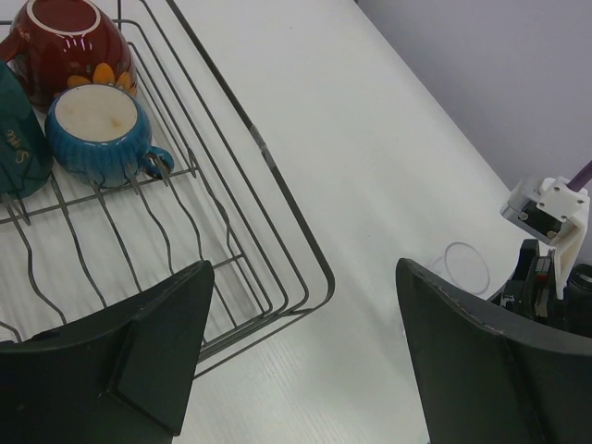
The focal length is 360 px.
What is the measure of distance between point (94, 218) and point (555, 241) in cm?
38.3

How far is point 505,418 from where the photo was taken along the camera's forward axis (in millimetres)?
69

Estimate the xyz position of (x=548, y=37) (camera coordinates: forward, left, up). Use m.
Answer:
(0.553, -0.384, 0.286)

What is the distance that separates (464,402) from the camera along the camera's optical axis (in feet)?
0.28

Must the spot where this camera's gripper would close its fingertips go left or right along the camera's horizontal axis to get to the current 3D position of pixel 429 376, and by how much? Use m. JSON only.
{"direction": "right", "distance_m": 0.038}

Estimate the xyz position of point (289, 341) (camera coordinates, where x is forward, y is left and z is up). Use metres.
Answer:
(0.365, 0.011, -0.121)

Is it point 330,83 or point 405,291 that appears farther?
point 330,83

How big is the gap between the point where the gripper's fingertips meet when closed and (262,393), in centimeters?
23.3

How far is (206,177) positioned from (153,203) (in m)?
0.07

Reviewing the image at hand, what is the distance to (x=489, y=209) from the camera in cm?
58.0

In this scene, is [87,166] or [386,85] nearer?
[87,166]

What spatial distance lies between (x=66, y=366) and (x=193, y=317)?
66 millimetres

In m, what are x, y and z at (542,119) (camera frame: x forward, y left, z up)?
(0.596, -0.404, 0.172)

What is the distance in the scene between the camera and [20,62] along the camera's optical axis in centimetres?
31.5

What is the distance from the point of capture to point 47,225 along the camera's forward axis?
1.076 feet

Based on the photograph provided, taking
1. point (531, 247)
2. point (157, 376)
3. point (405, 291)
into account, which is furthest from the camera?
point (531, 247)

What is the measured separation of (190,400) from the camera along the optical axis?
309 mm

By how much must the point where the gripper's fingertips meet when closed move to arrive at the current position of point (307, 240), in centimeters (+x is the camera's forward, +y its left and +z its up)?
(26.9, -0.7, -0.1)

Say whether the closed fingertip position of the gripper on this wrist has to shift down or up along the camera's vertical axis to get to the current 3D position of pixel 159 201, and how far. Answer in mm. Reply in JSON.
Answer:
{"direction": "up", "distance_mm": 42}

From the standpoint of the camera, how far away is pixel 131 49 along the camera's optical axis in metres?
0.46

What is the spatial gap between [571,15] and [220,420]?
0.70 meters

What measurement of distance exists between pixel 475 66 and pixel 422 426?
59.8 cm

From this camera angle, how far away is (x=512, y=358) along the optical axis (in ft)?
0.21

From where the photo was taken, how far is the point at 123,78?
14.03 inches

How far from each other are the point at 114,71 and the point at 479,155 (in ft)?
1.92

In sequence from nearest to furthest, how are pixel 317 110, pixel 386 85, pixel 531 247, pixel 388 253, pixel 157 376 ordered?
1. pixel 157 376
2. pixel 531 247
3. pixel 388 253
4. pixel 317 110
5. pixel 386 85

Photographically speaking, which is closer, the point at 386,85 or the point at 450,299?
the point at 450,299
